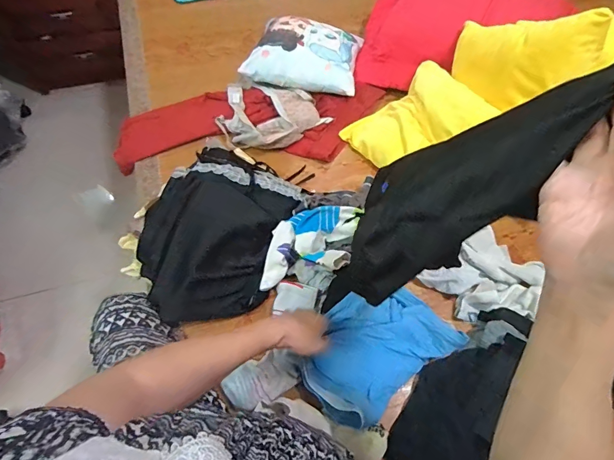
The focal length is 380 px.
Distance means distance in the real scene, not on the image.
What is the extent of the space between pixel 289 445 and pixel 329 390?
0.859 ft

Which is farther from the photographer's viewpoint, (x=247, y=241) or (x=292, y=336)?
(x=247, y=241)

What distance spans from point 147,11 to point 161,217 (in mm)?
832

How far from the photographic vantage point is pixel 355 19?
125.6 centimetres

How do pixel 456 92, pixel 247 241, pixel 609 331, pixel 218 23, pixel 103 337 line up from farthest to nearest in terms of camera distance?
1. pixel 218 23
2. pixel 456 92
3. pixel 247 241
4. pixel 103 337
5. pixel 609 331

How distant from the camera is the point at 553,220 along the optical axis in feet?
0.986

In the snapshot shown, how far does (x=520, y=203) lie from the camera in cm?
32.0

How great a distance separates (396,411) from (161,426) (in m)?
0.473

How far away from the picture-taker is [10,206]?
4.626 ft

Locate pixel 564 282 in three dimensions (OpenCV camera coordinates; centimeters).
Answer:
(20.2, 4.1, 29.6)

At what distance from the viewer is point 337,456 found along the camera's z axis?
41.2 cm

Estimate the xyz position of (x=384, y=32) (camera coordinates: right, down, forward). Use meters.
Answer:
(0.215, -0.548, 1.048)

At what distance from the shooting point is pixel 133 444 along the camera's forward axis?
0.941ft

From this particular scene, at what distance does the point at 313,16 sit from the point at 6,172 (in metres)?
1.216

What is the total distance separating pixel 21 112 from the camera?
138.3 cm

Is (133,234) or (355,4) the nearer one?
(133,234)

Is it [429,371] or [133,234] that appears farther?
[133,234]

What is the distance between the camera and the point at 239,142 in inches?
36.94

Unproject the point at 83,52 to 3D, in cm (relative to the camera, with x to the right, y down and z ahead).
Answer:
(-88.5, -70.4, 149.7)

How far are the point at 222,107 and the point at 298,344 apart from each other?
0.673 metres

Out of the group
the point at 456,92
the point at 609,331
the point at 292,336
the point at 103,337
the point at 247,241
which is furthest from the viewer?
the point at 456,92

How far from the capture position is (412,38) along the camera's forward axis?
1.020m

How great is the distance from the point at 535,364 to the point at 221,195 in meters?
0.608
